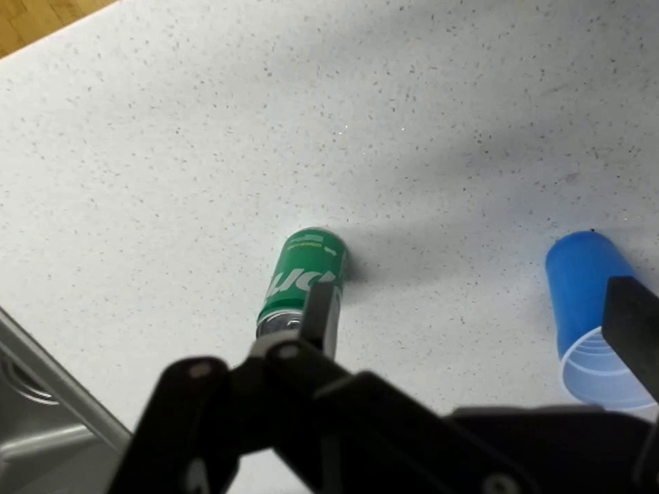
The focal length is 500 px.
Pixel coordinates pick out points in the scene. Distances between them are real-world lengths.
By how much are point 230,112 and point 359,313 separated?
0.666ft

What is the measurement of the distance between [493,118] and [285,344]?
0.274 meters

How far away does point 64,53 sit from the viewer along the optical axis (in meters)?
0.359

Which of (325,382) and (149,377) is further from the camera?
(149,377)

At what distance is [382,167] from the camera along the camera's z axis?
0.370 meters

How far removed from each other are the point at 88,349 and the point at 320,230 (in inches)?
11.26

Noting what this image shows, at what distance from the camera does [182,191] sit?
1.337 ft

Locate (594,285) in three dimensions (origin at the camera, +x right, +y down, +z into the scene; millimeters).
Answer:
(185, 27, 336)

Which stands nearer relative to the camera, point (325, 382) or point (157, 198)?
point (325, 382)

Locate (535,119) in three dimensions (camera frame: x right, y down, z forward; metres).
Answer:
(0.140, -0.087, 0.333)

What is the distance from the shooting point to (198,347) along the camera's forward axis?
1.660 feet

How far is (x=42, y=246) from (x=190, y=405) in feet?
1.388

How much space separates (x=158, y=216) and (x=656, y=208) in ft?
1.274

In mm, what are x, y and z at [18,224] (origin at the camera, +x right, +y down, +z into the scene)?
(-260, -19, 450)

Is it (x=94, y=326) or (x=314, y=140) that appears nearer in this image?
(x=314, y=140)

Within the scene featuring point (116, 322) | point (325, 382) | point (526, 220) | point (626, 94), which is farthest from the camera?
point (116, 322)

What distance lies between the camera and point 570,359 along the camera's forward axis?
0.337m

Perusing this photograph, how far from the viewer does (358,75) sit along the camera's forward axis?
0.335 m

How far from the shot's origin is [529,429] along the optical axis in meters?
0.089

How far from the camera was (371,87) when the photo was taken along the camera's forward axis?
339 millimetres

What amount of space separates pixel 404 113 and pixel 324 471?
28.5cm

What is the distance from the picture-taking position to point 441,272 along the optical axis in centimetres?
41.6

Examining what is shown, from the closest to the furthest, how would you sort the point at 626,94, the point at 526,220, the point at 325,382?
the point at 325,382 < the point at 626,94 < the point at 526,220
